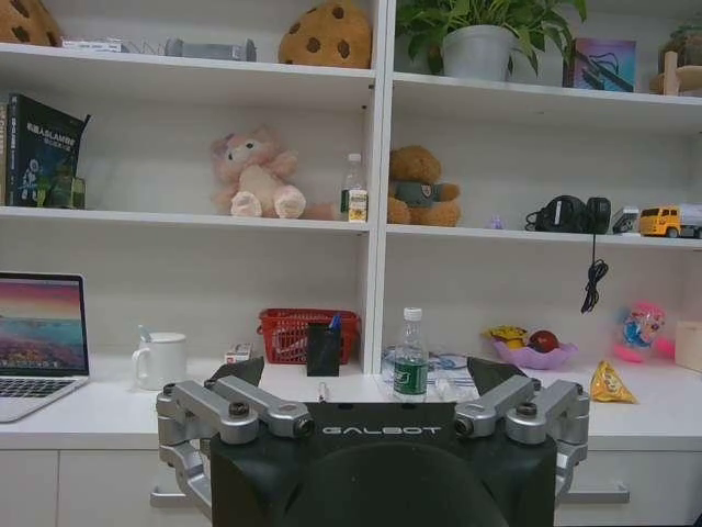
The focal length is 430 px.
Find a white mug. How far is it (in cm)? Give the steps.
Pixel: (165, 359)
Endpoints: (132, 361), (187, 361)
Size in pixels = 187 − 132 = 55 px
Physical size ≈ 9.9 cm
Depth = focal length × physical size / size in pixels = 430 × 9.9 / 55 = 77.4 cm
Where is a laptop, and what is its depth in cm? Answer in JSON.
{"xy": [38, 340], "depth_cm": 80.9}
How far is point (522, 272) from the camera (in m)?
1.257
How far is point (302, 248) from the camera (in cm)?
119.8
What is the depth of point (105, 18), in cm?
112.1
